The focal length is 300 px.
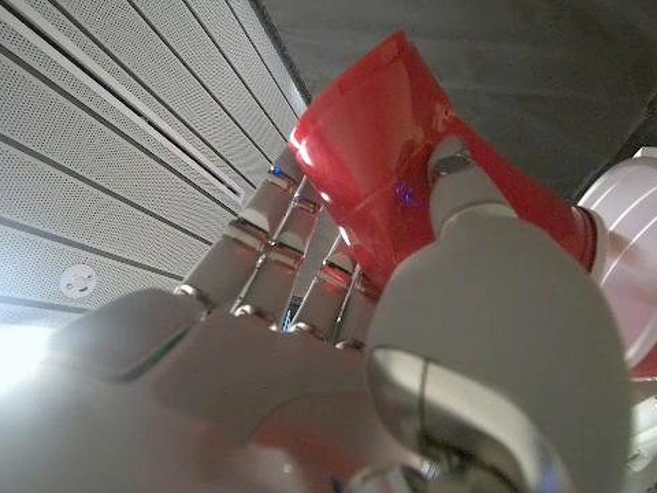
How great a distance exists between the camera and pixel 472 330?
53mm

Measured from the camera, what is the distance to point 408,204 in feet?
0.349

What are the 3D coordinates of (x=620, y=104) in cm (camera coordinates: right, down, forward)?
(55.9, -25.0, 57.2)

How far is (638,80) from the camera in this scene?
20.49 inches

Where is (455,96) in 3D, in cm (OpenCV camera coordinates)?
(28.6, -31.0, 68.6)

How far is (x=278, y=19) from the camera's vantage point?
2.213 feet

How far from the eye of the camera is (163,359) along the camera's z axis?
0.063m

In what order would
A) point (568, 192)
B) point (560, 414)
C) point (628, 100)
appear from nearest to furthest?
point (560, 414), point (628, 100), point (568, 192)

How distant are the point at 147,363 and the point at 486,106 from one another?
795 mm

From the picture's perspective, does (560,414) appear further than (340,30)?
No

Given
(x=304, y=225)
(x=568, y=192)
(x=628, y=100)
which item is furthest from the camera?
(x=568, y=192)

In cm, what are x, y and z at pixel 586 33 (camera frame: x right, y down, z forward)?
(41.5, -31.5, 48.6)

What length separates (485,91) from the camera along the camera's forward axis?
2.120ft

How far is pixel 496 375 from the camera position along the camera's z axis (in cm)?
4.8

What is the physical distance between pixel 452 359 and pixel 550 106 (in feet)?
2.555

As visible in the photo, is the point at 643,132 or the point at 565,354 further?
the point at 643,132

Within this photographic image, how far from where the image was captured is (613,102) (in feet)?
1.877

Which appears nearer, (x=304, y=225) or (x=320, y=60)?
(x=304, y=225)

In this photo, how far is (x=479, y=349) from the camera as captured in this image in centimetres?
5.1

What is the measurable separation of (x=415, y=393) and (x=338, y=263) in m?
0.079

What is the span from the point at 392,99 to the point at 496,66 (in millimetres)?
638

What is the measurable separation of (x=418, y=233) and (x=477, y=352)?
0.062 meters

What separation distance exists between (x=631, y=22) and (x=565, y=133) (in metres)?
0.247
